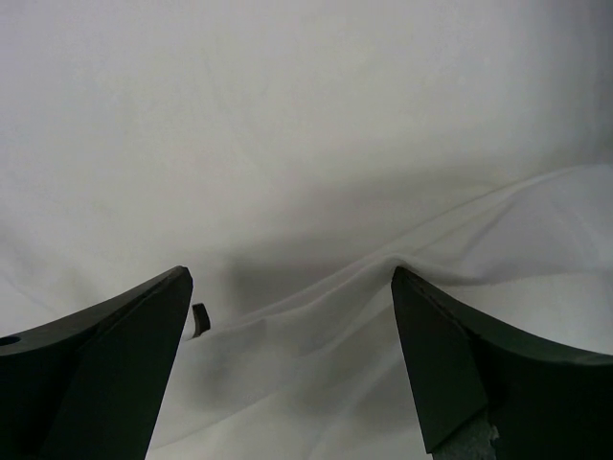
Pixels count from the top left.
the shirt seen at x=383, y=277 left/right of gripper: right
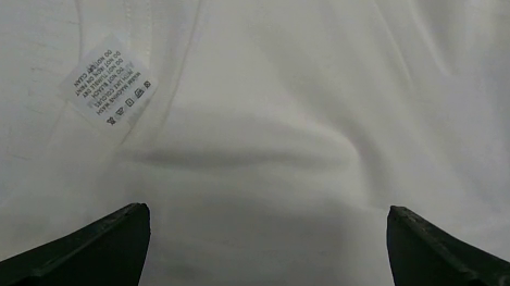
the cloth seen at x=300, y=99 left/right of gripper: right
